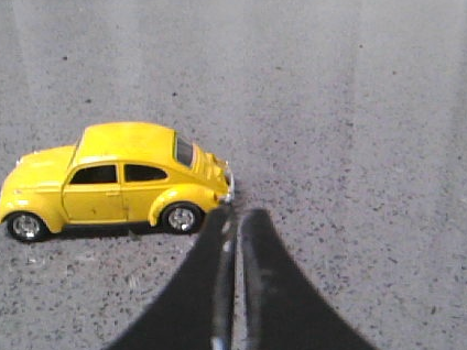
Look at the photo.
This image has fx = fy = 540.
Would a move to the left bring the gripper in line with the yellow beetle at column 128, row 171?
1) Yes
2) No
Answer: 1
